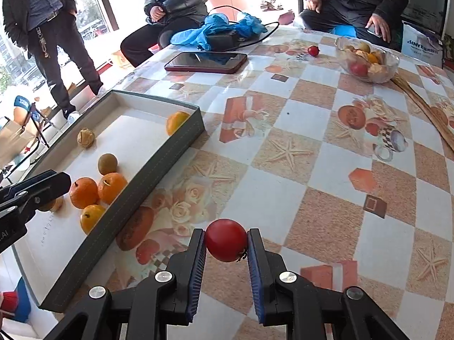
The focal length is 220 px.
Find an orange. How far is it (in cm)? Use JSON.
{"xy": [112, 183], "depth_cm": 20.4}
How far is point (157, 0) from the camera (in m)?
1.075
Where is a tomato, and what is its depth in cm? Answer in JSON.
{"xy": [224, 236], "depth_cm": 11.1}
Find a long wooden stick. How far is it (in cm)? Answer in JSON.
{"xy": [403, 84], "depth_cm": 27.6}
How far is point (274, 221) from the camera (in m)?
0.190
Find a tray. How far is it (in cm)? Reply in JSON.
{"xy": [56, 256], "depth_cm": 19.1}
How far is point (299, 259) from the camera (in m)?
0.167
